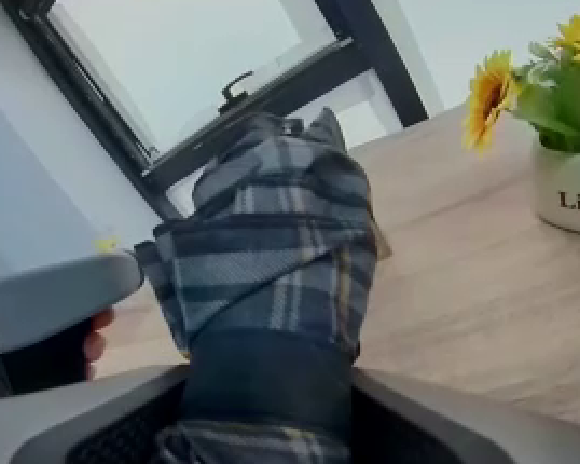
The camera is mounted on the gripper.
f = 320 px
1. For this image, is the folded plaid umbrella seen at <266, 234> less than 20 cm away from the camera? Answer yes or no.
Yes
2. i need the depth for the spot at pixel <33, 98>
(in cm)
About 80.6 cm
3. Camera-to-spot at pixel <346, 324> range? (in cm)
About 9.7 cm
